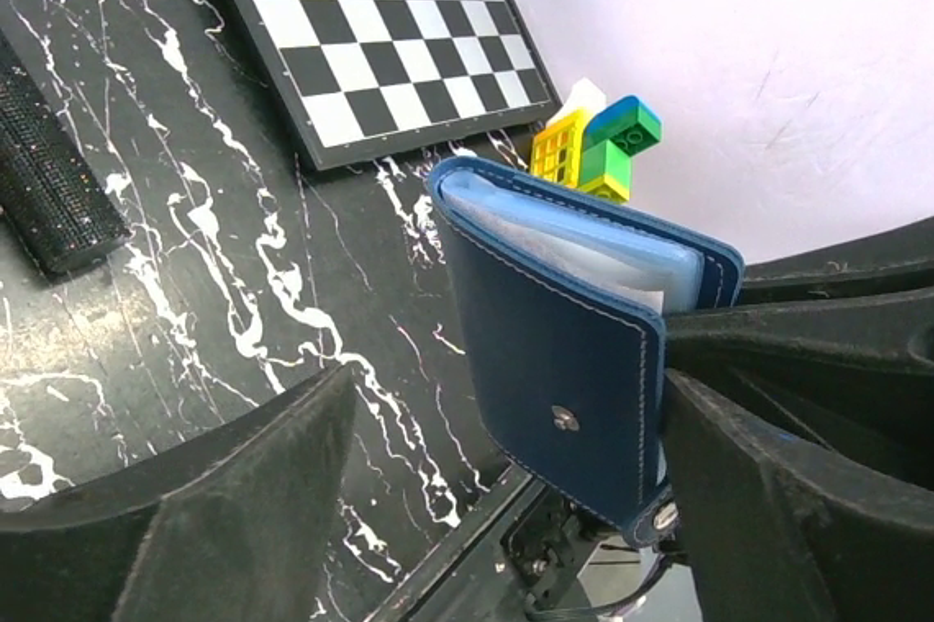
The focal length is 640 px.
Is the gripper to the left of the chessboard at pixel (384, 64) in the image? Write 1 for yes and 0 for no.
0

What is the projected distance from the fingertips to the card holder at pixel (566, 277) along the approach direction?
1.0 cm

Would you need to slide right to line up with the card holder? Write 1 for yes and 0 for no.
1

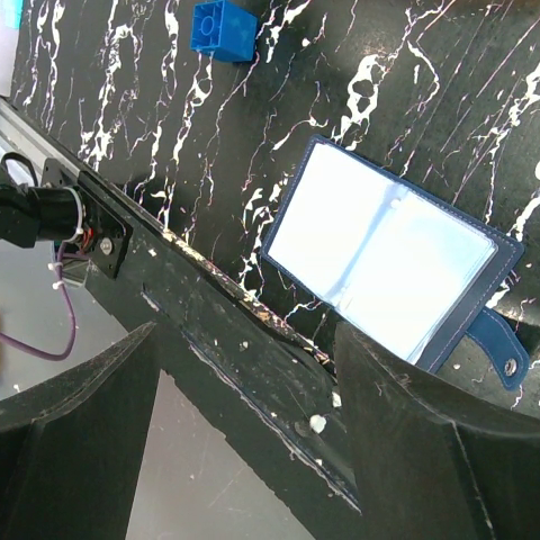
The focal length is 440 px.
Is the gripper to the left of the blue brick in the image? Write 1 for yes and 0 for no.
0

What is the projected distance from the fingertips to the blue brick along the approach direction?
26.1 cm

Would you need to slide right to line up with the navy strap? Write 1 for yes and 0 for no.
1

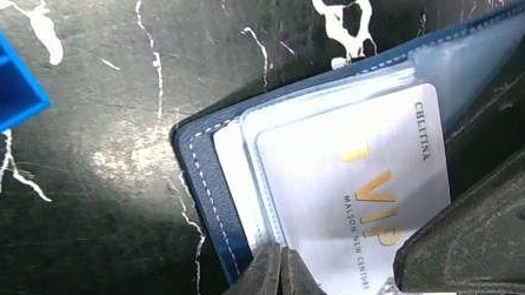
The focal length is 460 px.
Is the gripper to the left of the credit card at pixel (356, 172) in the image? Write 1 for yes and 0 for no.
1

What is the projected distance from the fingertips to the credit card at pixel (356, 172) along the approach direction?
1.5 cm

